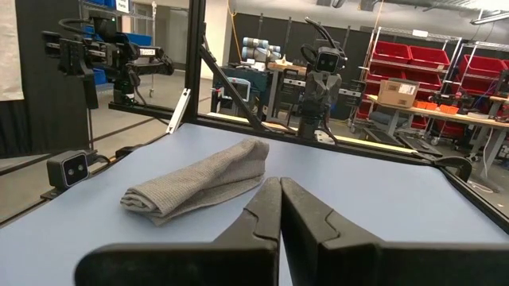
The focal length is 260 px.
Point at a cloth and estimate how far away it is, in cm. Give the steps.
Pixel: (205, 183)
Endpoints: (190, 165), (207, 205)
Size in pixels = √((207 - 190)² + (205 - 165)²) = 43 px
True size ≈ 6.9 cm
Depth = focal length · true size / size in pixels = 260 · 6.9 / 43 = 41.7 cm
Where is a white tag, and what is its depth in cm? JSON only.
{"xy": [417, 32], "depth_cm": 322.0}
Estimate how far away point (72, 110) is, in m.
2.09
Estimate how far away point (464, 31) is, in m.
3.54
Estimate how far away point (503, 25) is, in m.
3.44
